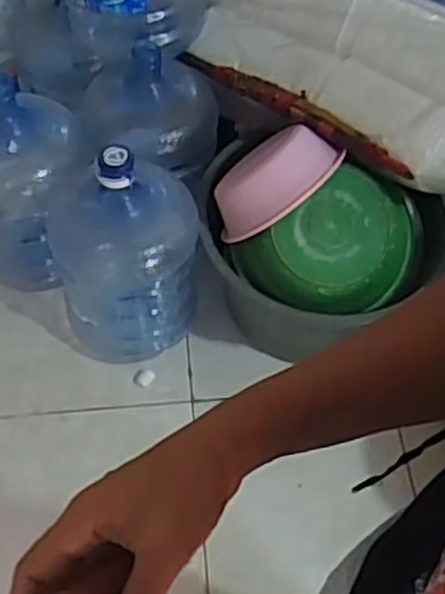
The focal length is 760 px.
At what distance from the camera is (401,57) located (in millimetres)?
1266

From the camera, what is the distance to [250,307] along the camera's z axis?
140.6 centimetres

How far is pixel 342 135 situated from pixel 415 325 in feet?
3.077

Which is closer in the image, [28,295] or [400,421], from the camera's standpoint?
[400,421]

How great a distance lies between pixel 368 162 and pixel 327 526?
25.92 inches

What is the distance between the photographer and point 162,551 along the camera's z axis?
41.9 centimetres

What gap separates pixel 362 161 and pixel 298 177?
0.117 m

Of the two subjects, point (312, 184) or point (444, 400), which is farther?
point (312, 184)

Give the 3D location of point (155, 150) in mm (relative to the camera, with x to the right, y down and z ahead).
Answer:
(-129, -286, 1468)

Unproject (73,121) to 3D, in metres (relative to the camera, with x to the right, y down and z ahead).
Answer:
(-0.292, -0.348, 1.492)

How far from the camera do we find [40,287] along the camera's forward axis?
163.9cm

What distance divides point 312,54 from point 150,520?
114.4 cm

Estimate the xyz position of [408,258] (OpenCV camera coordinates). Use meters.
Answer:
(0.334, -0.072, 1.348)

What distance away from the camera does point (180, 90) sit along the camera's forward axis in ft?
5.028

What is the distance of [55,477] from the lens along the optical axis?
1.391 meters

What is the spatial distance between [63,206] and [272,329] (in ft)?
1.459

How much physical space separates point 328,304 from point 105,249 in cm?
43.9

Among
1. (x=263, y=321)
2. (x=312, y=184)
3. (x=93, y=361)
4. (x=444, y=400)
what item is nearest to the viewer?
(x=444, y=400)

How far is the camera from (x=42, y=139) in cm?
145.6

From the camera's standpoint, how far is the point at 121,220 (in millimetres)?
1418

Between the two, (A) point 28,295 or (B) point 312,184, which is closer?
(B) point 312,184

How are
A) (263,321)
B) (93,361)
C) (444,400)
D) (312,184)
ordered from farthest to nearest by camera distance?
(93,361) → (263,321) → (312,184) → (444,400)

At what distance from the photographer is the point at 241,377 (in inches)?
62.48
